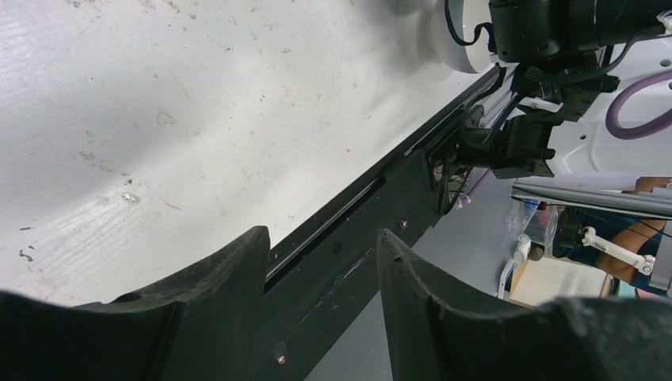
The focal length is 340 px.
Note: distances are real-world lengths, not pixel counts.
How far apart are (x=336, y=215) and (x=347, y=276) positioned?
80 millimetres

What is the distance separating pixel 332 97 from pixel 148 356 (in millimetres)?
320

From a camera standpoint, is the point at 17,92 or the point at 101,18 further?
the point at 101,18

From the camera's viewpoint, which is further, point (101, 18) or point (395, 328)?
point (101, 18)

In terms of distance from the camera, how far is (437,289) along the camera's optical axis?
0.080 m

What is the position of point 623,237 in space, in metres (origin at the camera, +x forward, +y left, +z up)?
(1.303, -1.113, -0.165)

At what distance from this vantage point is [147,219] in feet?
0.790

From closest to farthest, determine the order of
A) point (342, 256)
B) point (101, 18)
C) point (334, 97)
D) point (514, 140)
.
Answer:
point (101, 18), point (334, 97), point (342, 256), point (514, 140)

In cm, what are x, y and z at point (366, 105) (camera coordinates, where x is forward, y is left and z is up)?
(38.9, -3.7, 10.1)

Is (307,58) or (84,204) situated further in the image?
(307,58)

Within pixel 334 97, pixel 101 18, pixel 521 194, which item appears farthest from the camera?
pixel 521 194

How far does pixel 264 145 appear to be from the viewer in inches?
11.83

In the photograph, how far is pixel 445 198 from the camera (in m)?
0.559

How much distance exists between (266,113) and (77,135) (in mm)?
138

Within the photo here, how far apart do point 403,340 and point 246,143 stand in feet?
0.767

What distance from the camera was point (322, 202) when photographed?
1.199ft

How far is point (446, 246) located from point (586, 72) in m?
0.389

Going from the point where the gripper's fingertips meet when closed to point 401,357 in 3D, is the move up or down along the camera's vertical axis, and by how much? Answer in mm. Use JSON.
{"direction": "down", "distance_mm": 27}

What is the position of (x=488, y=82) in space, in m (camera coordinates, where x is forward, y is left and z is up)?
(0.627, -0.284, 0.205)

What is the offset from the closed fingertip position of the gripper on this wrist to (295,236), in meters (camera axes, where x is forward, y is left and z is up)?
(0.198, 0.034, -0.025)

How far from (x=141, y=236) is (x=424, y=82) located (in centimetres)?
39.1

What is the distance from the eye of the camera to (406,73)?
434mm

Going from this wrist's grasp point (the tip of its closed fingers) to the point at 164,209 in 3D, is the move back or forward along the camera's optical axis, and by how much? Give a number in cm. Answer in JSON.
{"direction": "forward", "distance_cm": 9.9}

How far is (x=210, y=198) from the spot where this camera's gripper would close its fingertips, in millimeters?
155

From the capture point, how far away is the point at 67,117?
0.199m

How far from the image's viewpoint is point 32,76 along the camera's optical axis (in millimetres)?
186

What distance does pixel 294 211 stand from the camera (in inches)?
13.35
